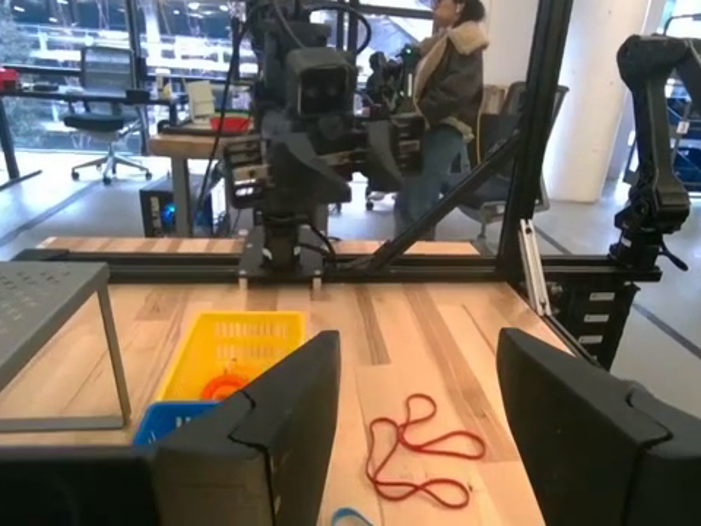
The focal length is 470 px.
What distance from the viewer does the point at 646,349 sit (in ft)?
7.021

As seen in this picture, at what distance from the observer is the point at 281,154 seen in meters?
0.371

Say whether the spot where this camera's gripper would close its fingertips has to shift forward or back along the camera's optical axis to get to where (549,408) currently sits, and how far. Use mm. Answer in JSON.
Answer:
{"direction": "back", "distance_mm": 30}

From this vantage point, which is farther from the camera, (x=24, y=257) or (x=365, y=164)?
(x=24, y=257)

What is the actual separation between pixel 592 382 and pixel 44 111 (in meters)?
4.871

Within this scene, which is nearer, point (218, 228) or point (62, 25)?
point (218, 228)

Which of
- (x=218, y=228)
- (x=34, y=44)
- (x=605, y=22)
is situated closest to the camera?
(x=218, y=228)

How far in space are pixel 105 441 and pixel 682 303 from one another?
3.054m

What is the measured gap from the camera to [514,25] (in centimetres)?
351.5

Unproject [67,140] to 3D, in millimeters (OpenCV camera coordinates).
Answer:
(-2384, -1032, 4145)

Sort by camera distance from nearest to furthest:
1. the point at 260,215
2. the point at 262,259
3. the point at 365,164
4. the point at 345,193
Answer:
the point at 345,193
the point at 365,164
the point at 260,215
the point at 262,259

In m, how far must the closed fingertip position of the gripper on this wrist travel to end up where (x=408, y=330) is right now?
0.502

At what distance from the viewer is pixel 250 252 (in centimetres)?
76.1

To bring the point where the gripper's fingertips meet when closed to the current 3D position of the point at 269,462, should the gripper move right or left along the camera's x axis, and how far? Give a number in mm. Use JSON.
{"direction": "left", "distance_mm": 27}

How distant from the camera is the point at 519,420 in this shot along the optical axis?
91 mm

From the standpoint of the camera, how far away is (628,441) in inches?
2.28

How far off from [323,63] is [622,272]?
0.637 meters

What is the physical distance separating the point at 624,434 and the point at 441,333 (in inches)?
21.78

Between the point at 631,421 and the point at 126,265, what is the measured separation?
2.504 ft

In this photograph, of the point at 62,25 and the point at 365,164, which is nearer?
the point at 365,164

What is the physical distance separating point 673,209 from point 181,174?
1792 mm

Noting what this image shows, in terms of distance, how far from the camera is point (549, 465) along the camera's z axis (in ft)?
0.260

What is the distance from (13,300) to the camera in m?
0.320

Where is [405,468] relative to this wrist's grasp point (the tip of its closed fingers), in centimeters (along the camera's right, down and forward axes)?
(2.9, 15.3, 28.5)

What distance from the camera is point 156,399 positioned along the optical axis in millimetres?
377

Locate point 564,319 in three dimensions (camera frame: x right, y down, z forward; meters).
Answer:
(0.366, 0.096, 0.783)

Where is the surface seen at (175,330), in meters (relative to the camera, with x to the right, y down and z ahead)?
(-0.210, 0.082, 0.585)
